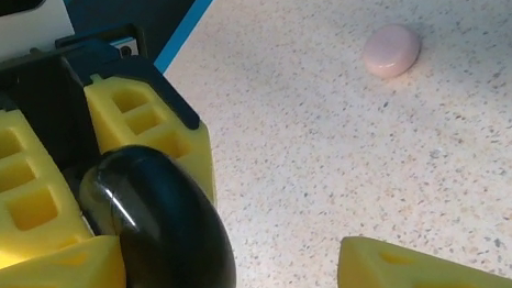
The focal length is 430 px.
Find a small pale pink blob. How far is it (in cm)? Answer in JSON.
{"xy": [391, 52], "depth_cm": 35.9}
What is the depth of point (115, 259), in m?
0.086
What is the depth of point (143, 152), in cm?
9.6
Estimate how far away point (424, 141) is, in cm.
32.5
